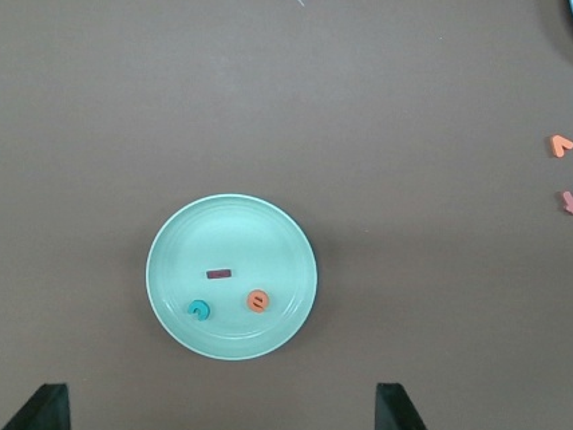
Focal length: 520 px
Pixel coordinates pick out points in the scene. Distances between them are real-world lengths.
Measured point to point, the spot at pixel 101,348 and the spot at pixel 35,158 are 245 millimetres apart.
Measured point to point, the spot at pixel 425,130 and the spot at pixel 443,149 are 31 millimetres apart.
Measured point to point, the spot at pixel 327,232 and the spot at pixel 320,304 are 89 millimetres apart.
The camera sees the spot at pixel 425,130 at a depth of 606 millimetres.
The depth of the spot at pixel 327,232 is 620 millimetres.
